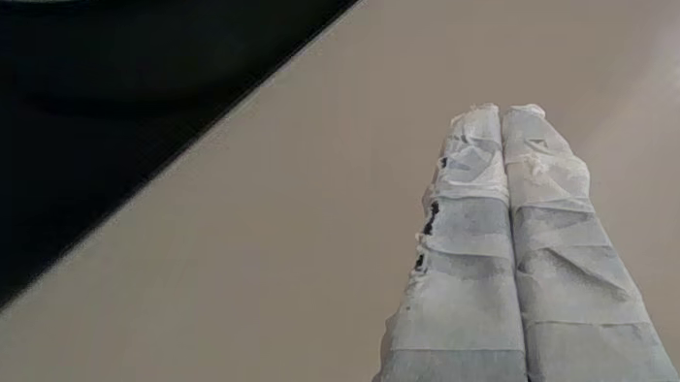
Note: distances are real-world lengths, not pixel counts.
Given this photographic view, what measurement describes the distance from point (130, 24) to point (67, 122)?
7.1 cm

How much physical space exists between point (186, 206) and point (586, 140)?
222 mm

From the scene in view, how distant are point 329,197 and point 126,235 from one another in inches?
4.11

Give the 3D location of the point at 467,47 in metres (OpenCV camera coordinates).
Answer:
(0.077, -0.088, 0.377)

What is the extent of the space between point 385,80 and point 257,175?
0.091 m

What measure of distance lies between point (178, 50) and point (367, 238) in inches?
6.58

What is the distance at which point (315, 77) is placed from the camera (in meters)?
0.378

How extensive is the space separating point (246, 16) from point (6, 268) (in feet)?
0.621

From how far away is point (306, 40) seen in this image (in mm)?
390

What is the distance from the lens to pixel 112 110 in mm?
383

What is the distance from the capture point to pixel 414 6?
0.394 metres

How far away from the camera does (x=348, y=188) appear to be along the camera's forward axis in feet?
1.126

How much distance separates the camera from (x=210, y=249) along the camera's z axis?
0.338 meters

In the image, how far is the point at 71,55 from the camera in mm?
402

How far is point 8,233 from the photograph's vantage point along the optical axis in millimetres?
358

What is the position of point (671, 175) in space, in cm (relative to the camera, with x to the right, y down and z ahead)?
(18.6, -0.8, 33.1)

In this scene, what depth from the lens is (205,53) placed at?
0.394m

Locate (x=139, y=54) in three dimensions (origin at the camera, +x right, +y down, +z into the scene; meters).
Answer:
(-0.117, -0.081, 0.397)
